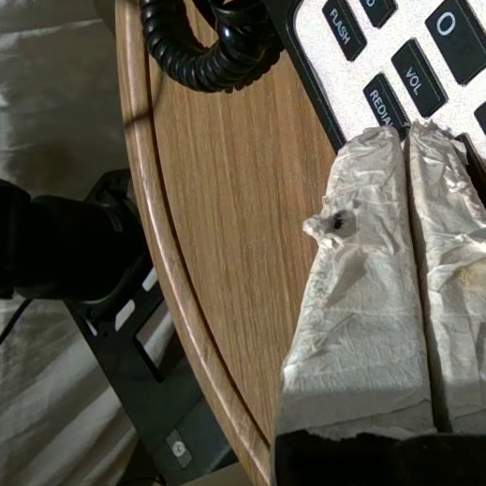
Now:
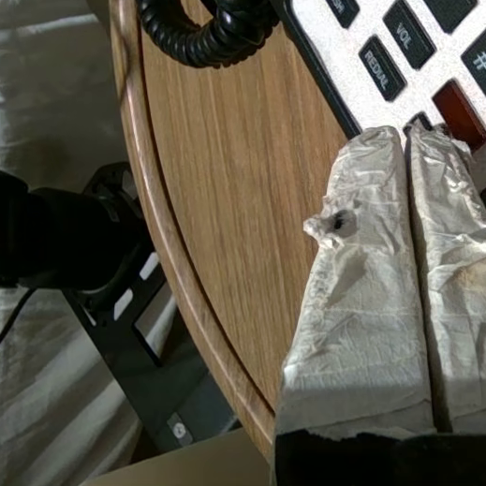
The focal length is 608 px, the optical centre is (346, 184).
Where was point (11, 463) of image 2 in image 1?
[10, 460]
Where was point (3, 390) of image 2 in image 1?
[2, 391]
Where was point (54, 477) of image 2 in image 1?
[54, 474]
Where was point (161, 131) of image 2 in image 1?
[162, 151]
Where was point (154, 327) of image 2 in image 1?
[153, 335]
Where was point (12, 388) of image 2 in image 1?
[12, 389]
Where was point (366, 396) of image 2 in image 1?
on the gripper
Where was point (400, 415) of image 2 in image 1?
on the gripper
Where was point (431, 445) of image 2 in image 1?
on the gripper
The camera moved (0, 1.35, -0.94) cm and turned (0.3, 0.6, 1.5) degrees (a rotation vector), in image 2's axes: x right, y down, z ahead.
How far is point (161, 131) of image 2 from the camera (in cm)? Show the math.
Same point in image 1: (162, 151)
Lens distortion: small
Corrected for the turn = (162, 151) rotated by (-0.3, -0.6, -1.5) degrees = (154, 159)
Disparity in y = 159 − 131 = 28 px
Pixels from centre = 159 − 184 = -25 px
Depth = (focal length × move down − pixels from centre × move ahead) ÷ disparity = (608 × 1.35 − (-25) × (-0.94)) ÷ 28 = (820.8 − 23.5) ÷ 28 = 797.3 ÷ 28 = 28.5 cm
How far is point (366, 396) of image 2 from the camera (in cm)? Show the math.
Same point in image 1: it moves with the camera, so can't triangulate
Depth ≈ 7.1 cm
